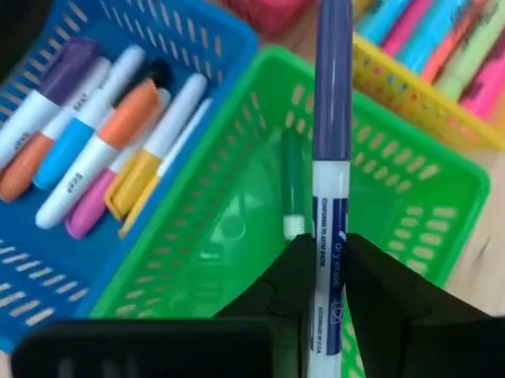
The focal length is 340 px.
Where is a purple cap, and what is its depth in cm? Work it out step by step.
Location: (331, 117)
Endpoints: (316, 79), (352, 80)
Size in pixels = √((352 − 316)² + (80 − 79)²) = 36 px
True size ≈ 1.1 cm
Distance = focal length × true size / size in pixels = 340 × 1.1 / 36 = 10.4 cm
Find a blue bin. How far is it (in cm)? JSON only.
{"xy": [24, 284], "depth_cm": 15.4}
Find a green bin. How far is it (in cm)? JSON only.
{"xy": [403, 200], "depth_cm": 19.0}
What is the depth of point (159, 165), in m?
0.17
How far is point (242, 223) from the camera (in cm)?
18.8
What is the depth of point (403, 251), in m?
0.17
